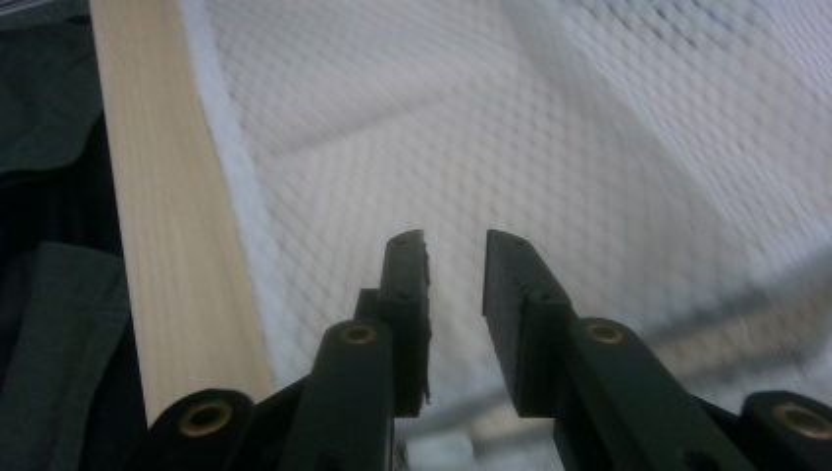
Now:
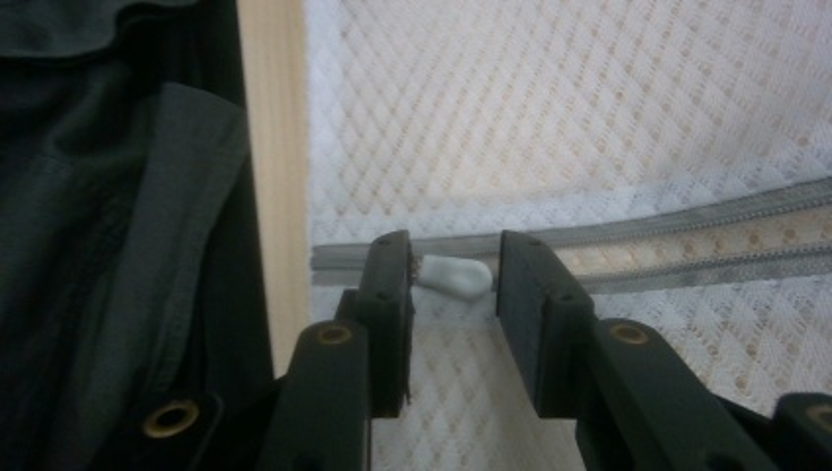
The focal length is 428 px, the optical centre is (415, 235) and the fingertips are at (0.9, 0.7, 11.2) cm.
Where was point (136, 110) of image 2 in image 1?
[9, 273]
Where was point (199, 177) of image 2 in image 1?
[83, 335]
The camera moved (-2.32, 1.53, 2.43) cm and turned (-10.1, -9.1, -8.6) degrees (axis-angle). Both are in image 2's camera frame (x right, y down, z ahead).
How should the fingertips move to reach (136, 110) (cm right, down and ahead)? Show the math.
In image 1: (9, 273)
Lens distortion: small
Corrected for the turn = (9, 273) rotated by (10.1, 9.1, 8.6) degrees = (123, 148)
Parallax in y = 148 − 110 = 38 px
Pixels from centre = 148 − 235 = -87 px
Depth = (focal length × move down − pixels from centre × move ahead) / parallax = (428 × 1.53 − (-87) × 2.43) / 38 = (654.84 − (-211.41)) / 38 = 866.25 / 38 = 22.8 cm
Right of the camera = (x − centre x) × depth / focal length = (136 − 415) × 22.8 / 428 = -14.9 cm
Down from the camera = (y − centre y) × depth / focal length = (110 − 235) × 22.8 / 428 = -6.7 cm
Offset = (right, down, depth) − fingertips = (-14.9, -6.7, 22.8) − (0.9, 0.7, 11.2) = (-15.8, -7.4, 11.6) cm
Between the fingers? no
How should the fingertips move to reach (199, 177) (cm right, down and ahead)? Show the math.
In image 1: (83, 335)
Lens distortion: small
Corrected for the turn = (83, 335) rotated by (10.1, 9.1, 8.6) degrees = (180, 212)
Parallax in y = 212 − 177 = 35 px
Pixels from centre = 212 − 235 = -23 px
Depth = (focal length × move down − pixels from centre × move ahead) / parallax = (428 × 1.53 − (-23) × 2.43) / 35 = (654.84 − (-55.89)) / 35 = 710.73 / 35 = 20.3 cm
Right of the camera = (x − centre x) × depth / focal length = (199 − 415) × 20.3 / 428 = -10.2 cm
Down from the camera = (y − centre y) × depth / focal length = (177 − 235) × 20.3 / 428 = -2.8 cm
Offset = (right, down, depth) − fingertips = (-10.2, -2.8, 20.3) − (0.9, 0.7, 11.2) = (-11.1, -3.5, 9.1) cm
Between the fingers? no
